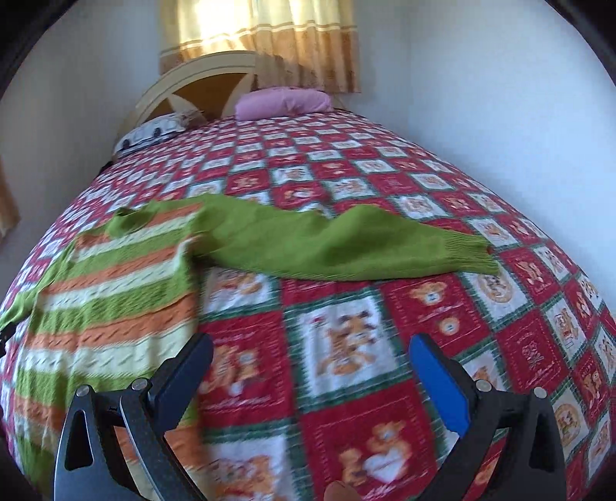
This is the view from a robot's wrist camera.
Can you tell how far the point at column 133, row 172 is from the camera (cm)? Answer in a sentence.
Relative to the camera, the point at column 133, row 172 sits at a depth of 71 cm.
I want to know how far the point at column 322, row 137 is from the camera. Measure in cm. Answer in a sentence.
In camera coordinates, the point at column 322, row 137 has a depth of 69 cm.
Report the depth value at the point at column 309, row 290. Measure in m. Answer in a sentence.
The point at column 309, row 290 is at a depth of 0.22 m.
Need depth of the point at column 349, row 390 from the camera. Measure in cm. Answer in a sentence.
Along the camera's viewing axis, the point at column 349, row 390 is 15 cm out.
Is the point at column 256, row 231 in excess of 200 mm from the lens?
Yep
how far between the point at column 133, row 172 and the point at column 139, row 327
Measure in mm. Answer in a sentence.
The distance from the point at column 133, row 172 to the point at column 139, row 327 is 867 mm.
